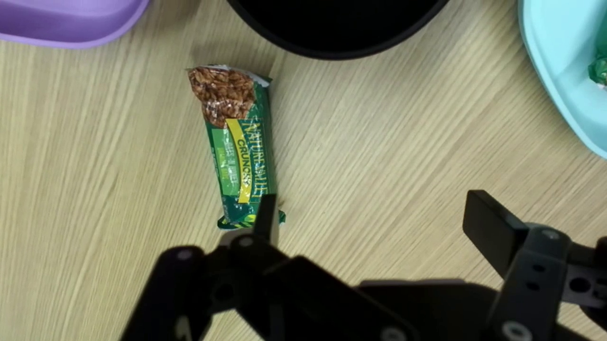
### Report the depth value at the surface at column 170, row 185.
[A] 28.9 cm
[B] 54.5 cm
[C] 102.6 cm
[A]

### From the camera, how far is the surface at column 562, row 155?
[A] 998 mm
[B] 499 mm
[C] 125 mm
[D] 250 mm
[D]

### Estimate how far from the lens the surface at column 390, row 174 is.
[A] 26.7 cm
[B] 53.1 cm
[A]

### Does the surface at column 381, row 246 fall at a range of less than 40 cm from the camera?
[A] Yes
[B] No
[A]

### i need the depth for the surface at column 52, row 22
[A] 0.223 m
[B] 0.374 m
[A]

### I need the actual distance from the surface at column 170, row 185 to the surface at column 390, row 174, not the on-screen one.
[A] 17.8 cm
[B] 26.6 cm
[A]

